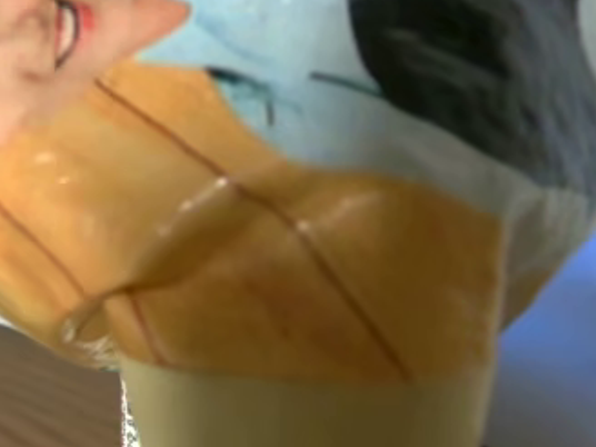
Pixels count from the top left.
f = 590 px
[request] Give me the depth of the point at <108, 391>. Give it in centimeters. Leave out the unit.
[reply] 31.0
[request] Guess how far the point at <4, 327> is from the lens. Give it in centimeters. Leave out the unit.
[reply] 35.0
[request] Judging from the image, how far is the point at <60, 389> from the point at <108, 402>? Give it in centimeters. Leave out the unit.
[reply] 3.0
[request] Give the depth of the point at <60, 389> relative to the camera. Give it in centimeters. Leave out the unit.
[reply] 31.4
